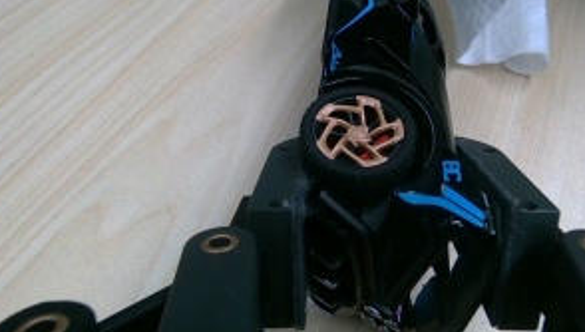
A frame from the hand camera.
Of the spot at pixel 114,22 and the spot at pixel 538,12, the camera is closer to the spot at pixel 538,12.
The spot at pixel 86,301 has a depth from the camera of 13.2 cm.
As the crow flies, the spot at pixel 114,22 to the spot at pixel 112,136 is 6.3 cm.
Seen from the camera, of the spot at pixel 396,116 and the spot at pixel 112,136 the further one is the spot at pixel 112,136.
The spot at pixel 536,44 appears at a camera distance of 16.5 cm.
